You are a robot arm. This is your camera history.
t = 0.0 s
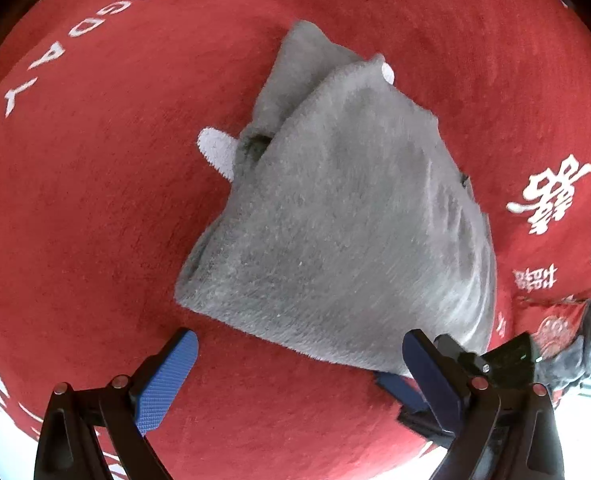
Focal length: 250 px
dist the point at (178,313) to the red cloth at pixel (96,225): 7.3 cm
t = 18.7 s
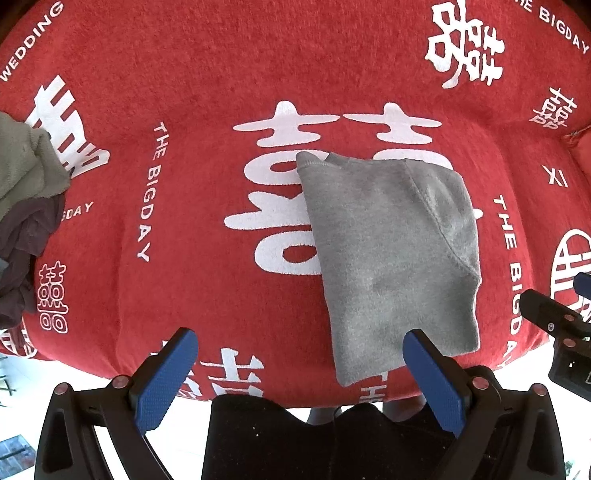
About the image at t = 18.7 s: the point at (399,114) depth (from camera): 41.6 cm
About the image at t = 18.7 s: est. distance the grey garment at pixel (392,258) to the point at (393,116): 30.9 cm
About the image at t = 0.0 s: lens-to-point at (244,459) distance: 13.9 cm
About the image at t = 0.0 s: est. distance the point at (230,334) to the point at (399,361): 13.0 cm
